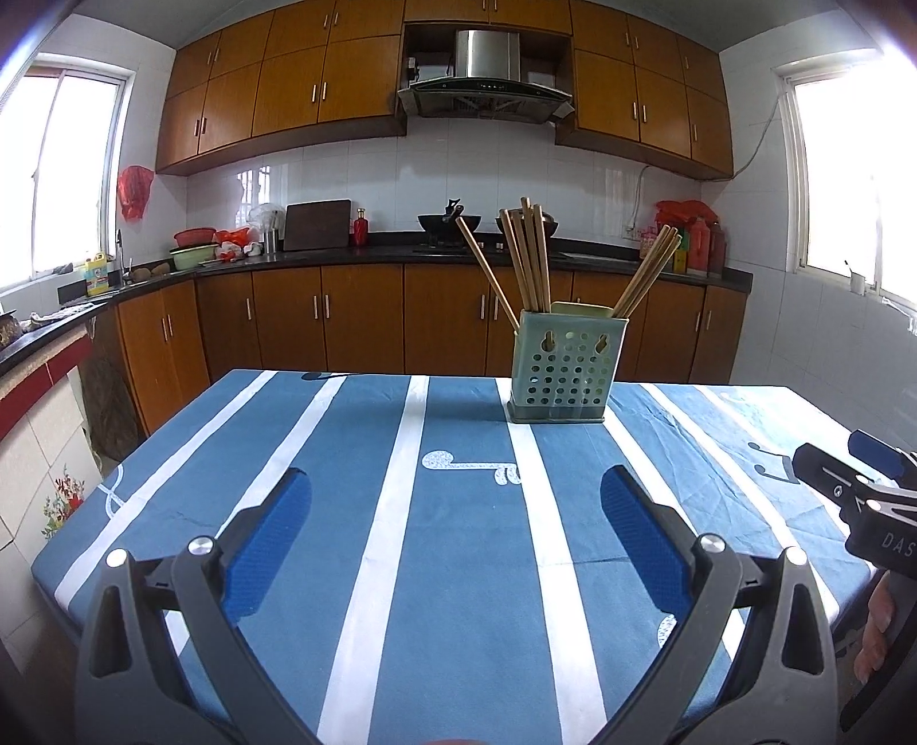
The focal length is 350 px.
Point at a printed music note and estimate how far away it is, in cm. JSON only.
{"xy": [441, 459], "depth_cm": 36.1}
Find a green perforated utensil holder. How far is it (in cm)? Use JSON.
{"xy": [565, 355], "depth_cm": 40.5}
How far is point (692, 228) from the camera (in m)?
1.59
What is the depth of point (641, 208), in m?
1.87
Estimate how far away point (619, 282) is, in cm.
149.9
